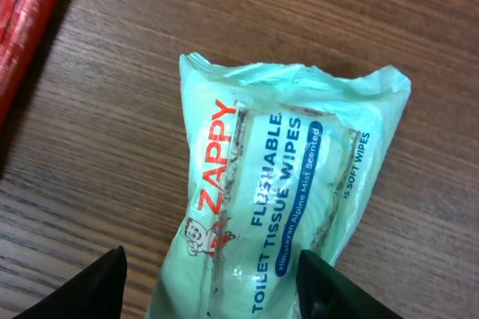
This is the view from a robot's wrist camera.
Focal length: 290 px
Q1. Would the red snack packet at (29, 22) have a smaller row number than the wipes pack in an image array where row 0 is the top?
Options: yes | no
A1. yes

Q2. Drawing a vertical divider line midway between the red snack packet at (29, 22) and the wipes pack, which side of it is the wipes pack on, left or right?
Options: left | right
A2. right

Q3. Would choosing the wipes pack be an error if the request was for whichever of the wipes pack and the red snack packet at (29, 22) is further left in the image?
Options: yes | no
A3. yes

